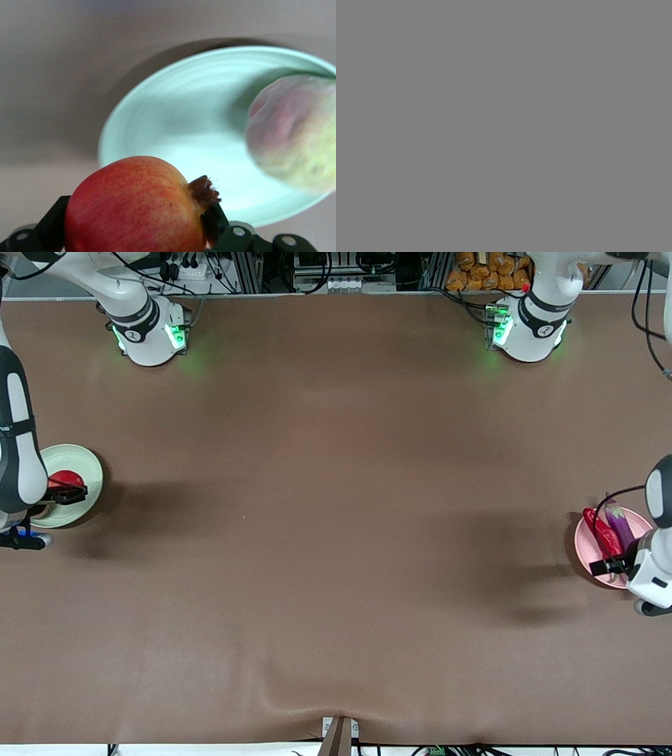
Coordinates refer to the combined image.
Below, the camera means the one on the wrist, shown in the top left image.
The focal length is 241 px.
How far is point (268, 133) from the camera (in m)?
0.152
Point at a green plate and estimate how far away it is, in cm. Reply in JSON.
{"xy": [202, 132], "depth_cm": 22.4}
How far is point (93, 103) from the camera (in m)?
0.214
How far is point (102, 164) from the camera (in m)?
0.228
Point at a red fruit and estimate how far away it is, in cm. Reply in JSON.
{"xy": [134, 210], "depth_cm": 11.4}
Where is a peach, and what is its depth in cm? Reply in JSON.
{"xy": [300, 129], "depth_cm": 13.8}
